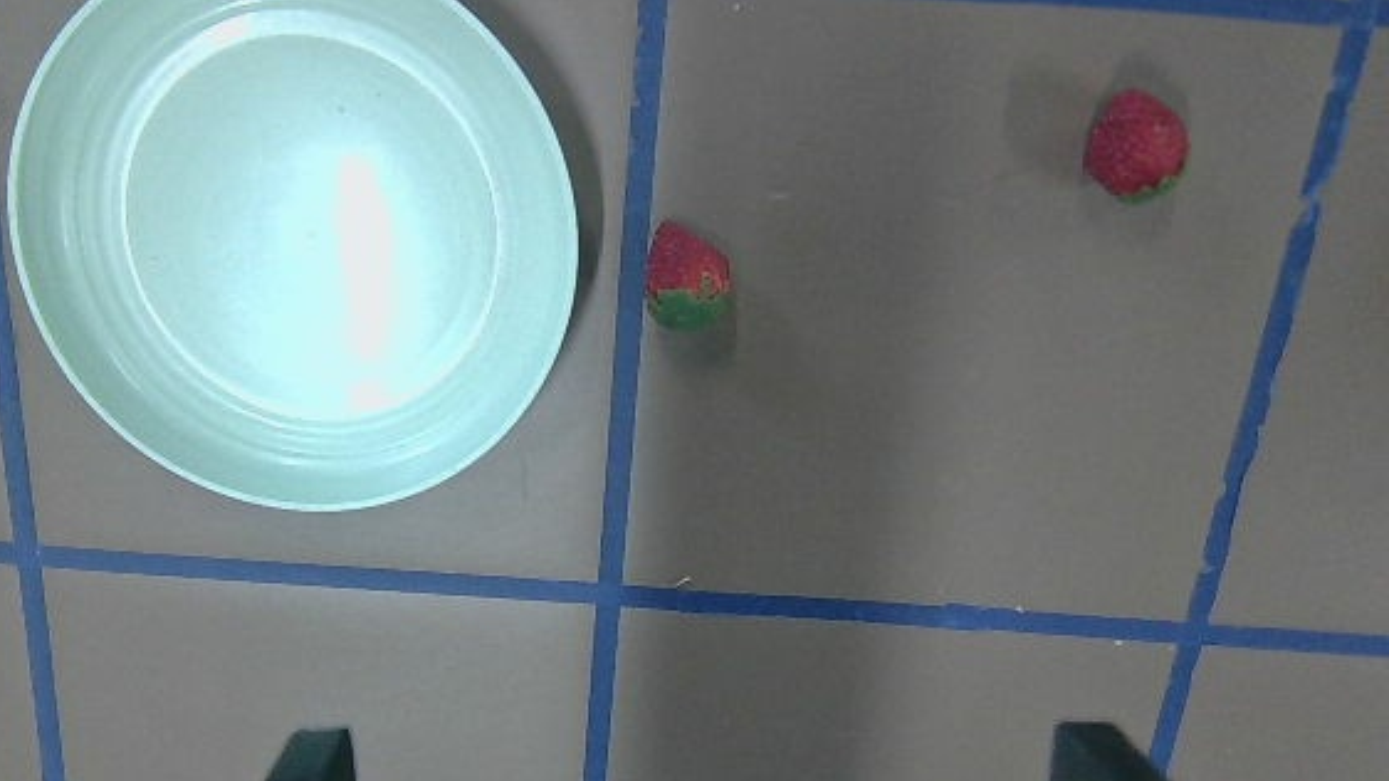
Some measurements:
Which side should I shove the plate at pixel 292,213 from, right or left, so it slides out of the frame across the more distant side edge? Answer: left
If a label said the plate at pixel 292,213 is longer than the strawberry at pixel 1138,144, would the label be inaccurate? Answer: no
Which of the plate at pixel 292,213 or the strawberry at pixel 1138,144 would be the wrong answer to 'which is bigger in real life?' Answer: the strawberry
